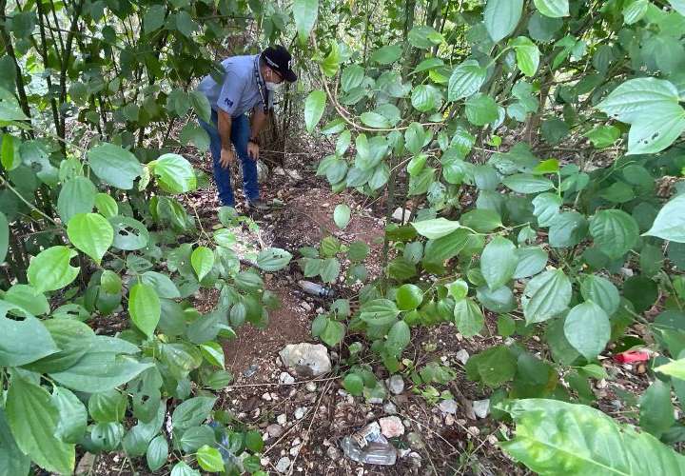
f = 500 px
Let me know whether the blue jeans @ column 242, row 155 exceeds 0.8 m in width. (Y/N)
N.
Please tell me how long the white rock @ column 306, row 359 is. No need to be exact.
0.3 m.
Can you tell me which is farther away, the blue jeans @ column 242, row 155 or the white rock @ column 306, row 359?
The blue jeans.
